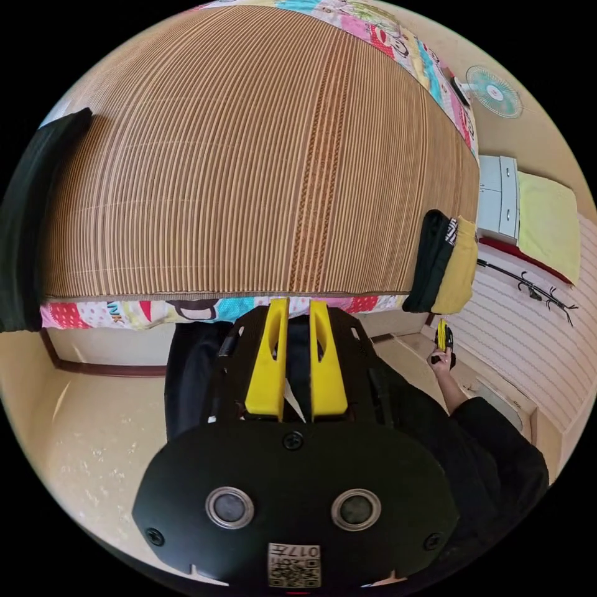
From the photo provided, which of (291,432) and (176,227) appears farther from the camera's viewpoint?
(176,227)

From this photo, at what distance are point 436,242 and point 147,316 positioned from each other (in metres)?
0.681

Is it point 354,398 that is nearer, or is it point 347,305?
point 354,398

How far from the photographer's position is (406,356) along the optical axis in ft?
4.811

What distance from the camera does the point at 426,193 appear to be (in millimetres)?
367

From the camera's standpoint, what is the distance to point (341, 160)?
0.794ft

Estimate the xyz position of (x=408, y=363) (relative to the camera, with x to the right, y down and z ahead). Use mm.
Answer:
(977, 522, 1360)

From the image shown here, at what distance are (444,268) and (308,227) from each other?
0.449 metres

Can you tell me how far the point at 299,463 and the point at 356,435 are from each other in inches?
0.81

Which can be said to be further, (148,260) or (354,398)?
(148,260)

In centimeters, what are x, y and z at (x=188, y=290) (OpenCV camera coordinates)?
(-16.0, -2.2, 21.8)

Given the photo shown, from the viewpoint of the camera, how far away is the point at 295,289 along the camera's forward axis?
11.79 inches

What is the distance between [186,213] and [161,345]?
0.896 meters

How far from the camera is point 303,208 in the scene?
254 millimetres

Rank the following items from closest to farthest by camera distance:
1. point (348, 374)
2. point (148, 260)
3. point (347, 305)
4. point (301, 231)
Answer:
point (348, 374) → point (148, 260) → point (301, 231) → point (347, 305)

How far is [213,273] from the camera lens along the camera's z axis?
9.05 inches

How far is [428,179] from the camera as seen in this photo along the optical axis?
1.145 feet

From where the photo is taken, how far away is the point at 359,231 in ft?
1.032

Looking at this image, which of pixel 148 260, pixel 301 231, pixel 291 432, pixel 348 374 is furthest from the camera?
pixel 301 231

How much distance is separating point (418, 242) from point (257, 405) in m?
0.563

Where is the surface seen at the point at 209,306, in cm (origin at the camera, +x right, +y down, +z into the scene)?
(-13.7, 0.1, 24.0)

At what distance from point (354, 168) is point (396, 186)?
13.7 cm

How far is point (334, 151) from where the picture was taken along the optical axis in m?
0.230
